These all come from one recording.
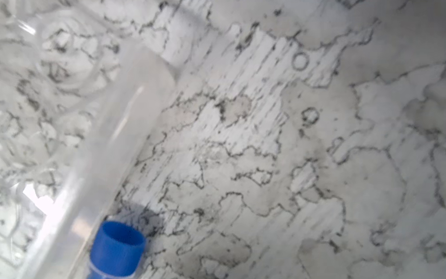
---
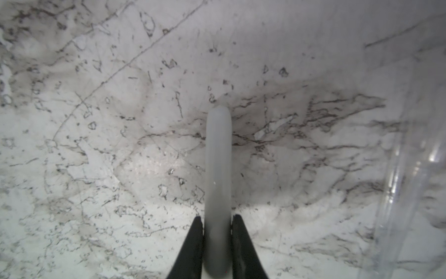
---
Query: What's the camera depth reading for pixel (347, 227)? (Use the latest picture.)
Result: The depth is 5in.
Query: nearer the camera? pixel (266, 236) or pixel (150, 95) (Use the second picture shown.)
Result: Pixel (150, 95) is closer to the camera.
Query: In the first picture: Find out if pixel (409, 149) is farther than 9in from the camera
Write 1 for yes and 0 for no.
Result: 0
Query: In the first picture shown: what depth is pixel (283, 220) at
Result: Roughly 4in.
